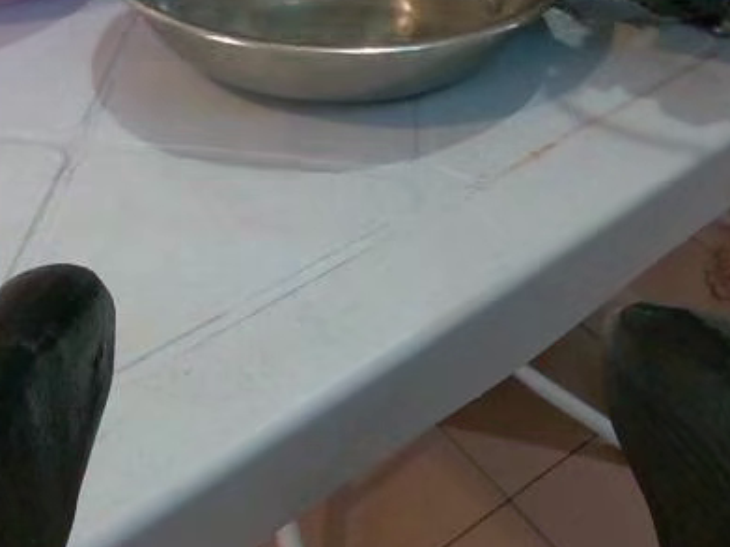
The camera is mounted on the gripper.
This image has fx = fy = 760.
The surface at 284,495 lies at roughly 17.3 centimeters from the camera.
From the viewpoint, the surface at 549,157 is farther than the surface at 174,342 by approximately 5.0 centimeters.
From the viewpoint of this photo, the surface at 391,137 is 23.8 centimeters away.
distance from the surface at 665,193 to the surface at 549,157 is roughly 3.3 centimeters
The image puts the surface at 665,193 at a depth of 22.2 centimeters.
Measured from the camera, the closer of the surface at 193,361 and the surface at 542,488 is the surface at 193,361.
The Euclidean distance from the surface at 542,488 to the surface at 193,361 measures 84.6 centimeters.
